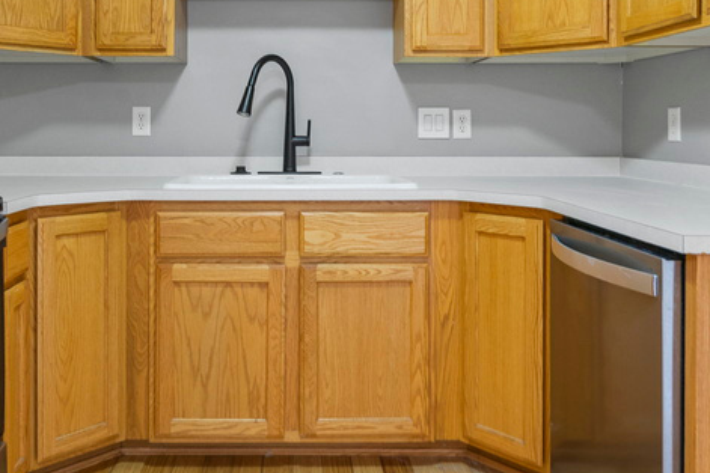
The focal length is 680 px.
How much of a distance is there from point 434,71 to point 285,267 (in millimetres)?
1022

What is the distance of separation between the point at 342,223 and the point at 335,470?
30.5 inches

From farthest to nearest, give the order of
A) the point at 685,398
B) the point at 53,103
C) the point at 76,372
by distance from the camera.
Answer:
the point at 53,103 → the point at 76,372 → the point at 685,398

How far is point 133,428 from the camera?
2214mm

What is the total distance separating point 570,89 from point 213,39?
1.41 meters

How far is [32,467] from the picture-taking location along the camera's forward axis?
6.54ft

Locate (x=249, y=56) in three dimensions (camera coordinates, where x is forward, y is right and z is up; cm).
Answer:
(255, -41, 71)

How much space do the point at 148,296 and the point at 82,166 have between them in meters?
0.72

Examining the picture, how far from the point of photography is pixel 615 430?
1610 mm

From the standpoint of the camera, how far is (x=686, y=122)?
89.8 inches

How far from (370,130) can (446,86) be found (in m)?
0.35

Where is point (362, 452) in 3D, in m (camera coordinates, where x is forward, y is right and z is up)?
(2.33, 0.01, -0.67)

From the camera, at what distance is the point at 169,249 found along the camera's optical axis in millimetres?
2118

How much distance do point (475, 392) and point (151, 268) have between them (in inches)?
42.7

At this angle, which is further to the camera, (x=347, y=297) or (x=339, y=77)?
(x=339, y=77)

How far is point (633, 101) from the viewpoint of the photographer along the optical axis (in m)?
2.63

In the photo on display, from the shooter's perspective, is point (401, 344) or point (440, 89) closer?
point (401, 344)

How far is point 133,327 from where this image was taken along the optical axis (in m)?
2.16

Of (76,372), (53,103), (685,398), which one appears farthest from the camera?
(53,103)

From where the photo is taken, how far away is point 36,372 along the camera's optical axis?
1.96 meters

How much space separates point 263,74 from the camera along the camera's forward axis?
2565 mm

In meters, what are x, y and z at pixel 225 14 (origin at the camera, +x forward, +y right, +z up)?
(2.51, -0.51, 0.87)

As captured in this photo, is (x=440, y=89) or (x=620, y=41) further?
(x=440, y=89)
